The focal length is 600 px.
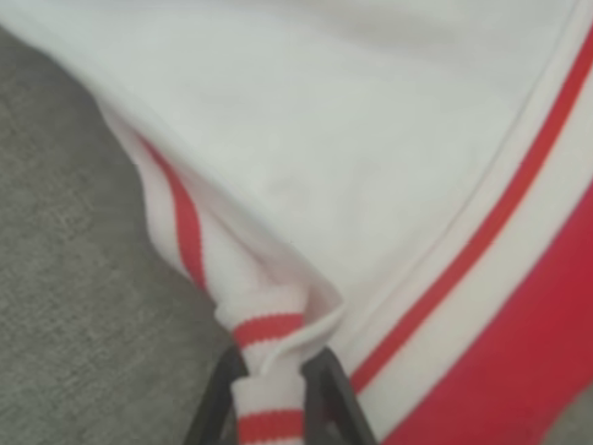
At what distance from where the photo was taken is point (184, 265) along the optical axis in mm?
102

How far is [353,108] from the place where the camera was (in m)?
0.116

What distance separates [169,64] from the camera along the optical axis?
112 millimetres

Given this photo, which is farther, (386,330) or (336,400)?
(386,330)

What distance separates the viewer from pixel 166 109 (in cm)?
10.8

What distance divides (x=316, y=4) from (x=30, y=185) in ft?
0.207

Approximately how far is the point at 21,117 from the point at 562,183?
10.3 cm

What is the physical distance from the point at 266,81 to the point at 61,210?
0.145ft

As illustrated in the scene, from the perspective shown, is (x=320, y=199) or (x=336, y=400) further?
(x=320, y=199)

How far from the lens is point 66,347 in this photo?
4.08 inches

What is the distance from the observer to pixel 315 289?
3.81 inches

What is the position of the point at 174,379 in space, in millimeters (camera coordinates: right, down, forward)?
(-22, 28, 105)

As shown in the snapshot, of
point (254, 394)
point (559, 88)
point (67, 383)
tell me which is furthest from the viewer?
point (559, 88)

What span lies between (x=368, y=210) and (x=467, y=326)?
27mm

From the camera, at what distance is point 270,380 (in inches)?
3.23

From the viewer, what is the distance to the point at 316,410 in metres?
0.080

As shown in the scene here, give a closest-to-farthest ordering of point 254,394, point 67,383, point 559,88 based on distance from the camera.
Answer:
point 254,394 < point 67,383 < point 559,88

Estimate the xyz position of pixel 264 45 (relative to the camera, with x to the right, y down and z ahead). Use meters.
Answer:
(-0.006, -0.032, 0.117)

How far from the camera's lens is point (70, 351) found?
103mm

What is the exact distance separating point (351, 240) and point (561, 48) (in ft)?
0.196

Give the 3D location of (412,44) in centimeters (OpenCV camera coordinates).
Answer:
(2.2, -3.4, 12.1)

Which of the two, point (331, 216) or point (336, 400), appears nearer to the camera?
point (336, 400)

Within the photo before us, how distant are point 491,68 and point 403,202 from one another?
0.111 ft
